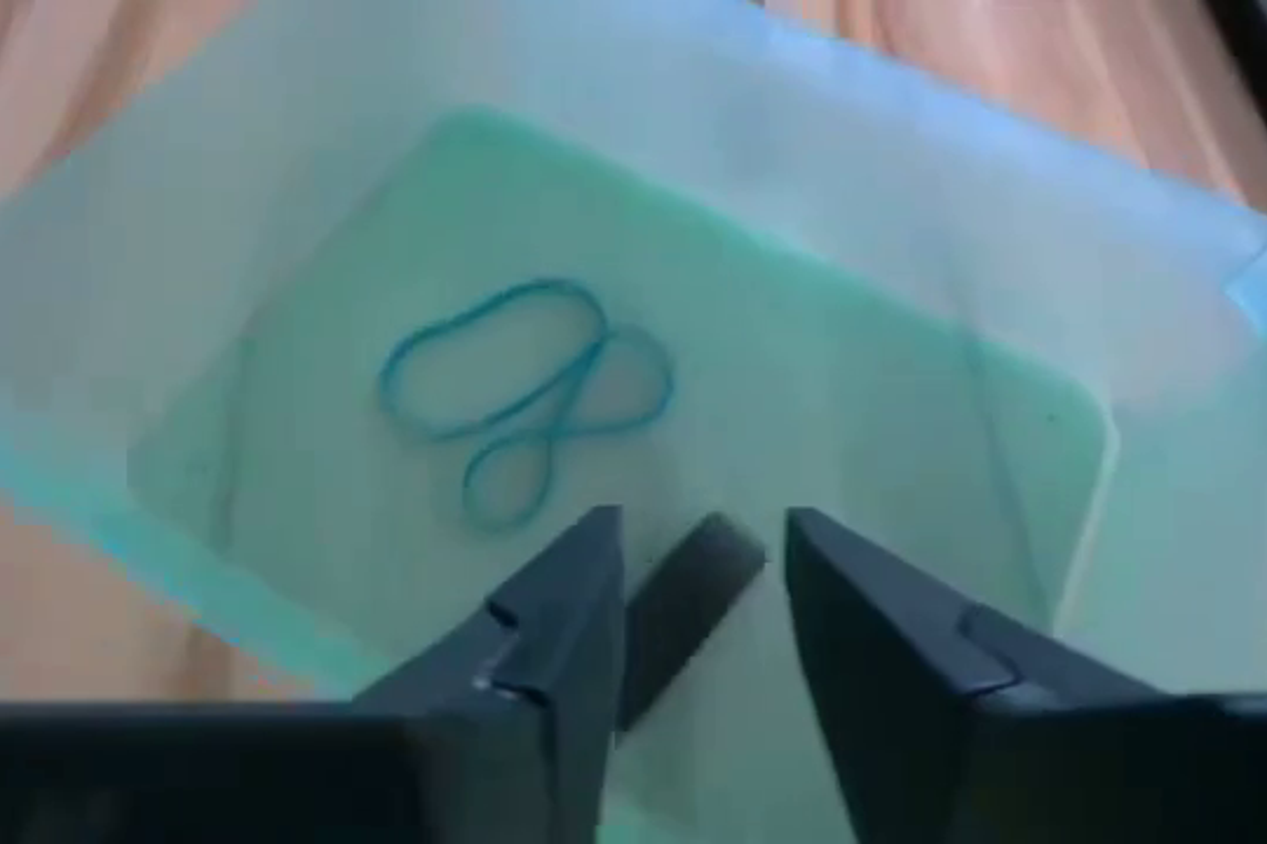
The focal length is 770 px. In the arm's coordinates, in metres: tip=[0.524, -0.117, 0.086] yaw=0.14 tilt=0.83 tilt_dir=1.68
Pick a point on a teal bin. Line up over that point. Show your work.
Teal bin: at (972, 341)
Spot straight below the gripper: (684, 641)
Error right in the picture ≈ 0.092 m
Error up in the picture ≈ 0.094 m
Picture right, in the arm's axes = (cos(yaw), sin(yaw)) = (cos(0.14), sin(0.14)) = (0.990, 0.140)
Picture up, in the arm's axes = (-sin(yaw), cos(yaw)) = (-0.140, 0.990)
Move = error right * picture right + error up * picture up = 0.092 * (0.990, 0.140) + 0.094 * (-0.140, 0.990) = (0.078, 0.106) m
Goal = tip + move = (0.524, -0.117) + (0.078, 0.106) = (0.602, -0.011) m
Length of the move = sqrt(0.078^2 + 0.106^2) = 0.132 m
Lined up to begin with (within 0.02 m)? 0.132 >= 0.02, so no
